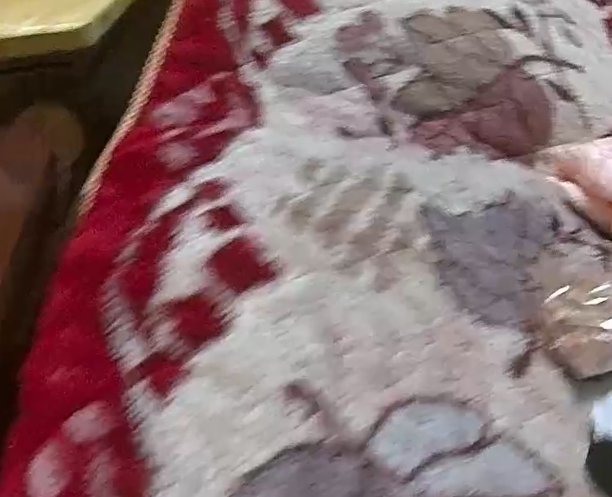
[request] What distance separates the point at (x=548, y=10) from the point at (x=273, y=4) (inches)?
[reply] 9.7
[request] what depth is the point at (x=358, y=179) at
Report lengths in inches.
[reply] 10.8
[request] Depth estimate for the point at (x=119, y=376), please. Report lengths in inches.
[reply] 7.0
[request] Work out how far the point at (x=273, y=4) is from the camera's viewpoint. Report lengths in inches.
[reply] 13.5
